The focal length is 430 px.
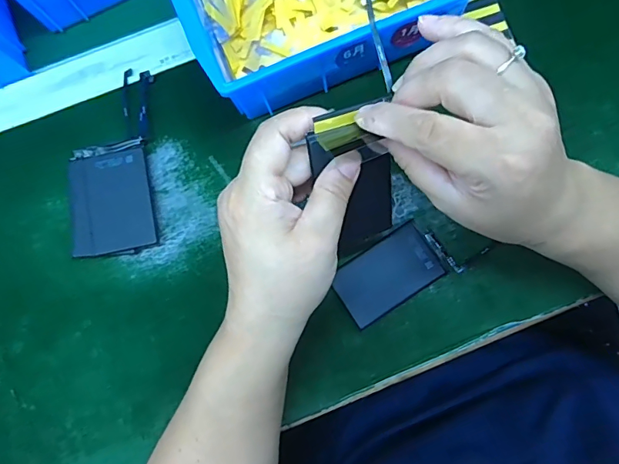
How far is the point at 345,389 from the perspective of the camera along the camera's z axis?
308mm

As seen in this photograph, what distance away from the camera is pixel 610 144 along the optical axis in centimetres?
32.6

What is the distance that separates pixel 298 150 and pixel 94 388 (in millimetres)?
236

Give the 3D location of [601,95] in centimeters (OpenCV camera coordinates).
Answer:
(23.6, -11.0, 33.4)

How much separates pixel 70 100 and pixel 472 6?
345 mm

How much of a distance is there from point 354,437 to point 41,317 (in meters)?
0.26

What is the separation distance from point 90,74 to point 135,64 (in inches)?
1.52

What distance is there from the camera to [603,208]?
0.23 meters

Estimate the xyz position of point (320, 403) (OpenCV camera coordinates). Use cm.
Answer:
(0.9, 12.4, 30.8)

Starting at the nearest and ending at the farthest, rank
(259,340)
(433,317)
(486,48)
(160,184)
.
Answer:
(486,48)
(259,340)
(433,317)
(160,184)

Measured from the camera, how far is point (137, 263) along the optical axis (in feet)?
1.12

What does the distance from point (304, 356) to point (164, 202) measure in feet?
0.53

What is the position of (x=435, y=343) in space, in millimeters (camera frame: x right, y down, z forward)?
(92, 82, 307)

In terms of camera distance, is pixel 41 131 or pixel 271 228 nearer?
pixel 271 228

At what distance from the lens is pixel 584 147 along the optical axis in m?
0.33

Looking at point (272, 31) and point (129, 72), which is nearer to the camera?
point (272, 31)

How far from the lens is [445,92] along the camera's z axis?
0.19 m

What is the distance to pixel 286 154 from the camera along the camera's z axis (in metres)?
0.22

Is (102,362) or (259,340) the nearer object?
(259,340)

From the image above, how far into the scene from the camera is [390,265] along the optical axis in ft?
1.04

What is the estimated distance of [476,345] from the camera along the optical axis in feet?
1.00

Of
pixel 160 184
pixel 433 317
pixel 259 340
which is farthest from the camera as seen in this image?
pixel 160 184

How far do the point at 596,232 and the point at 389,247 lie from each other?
137 millimetres
